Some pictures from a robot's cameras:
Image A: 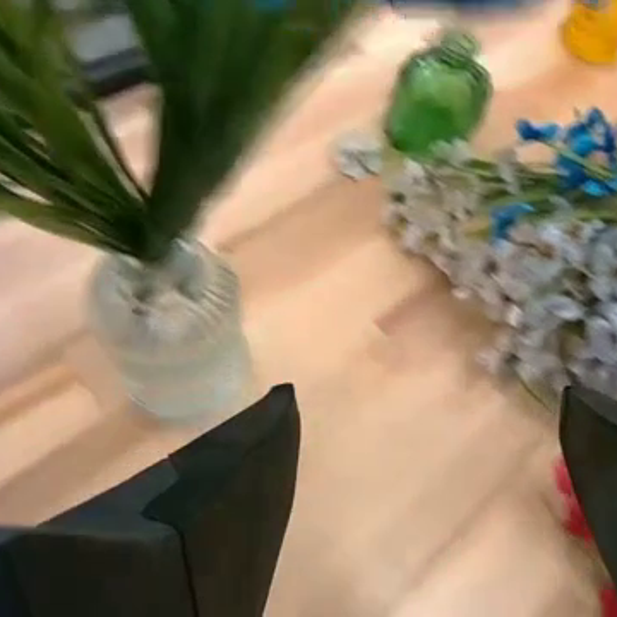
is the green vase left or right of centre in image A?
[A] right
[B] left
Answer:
A
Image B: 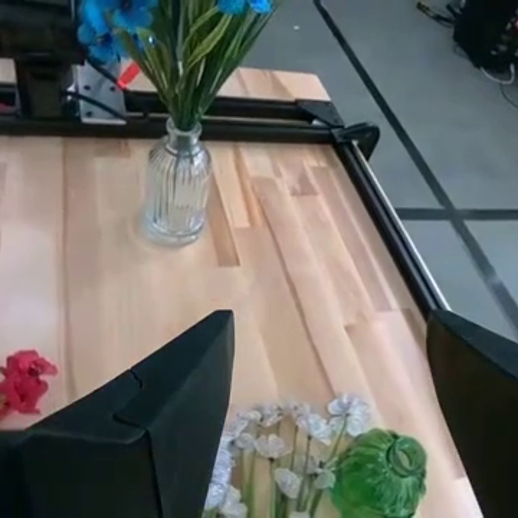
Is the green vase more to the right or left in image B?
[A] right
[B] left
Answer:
A
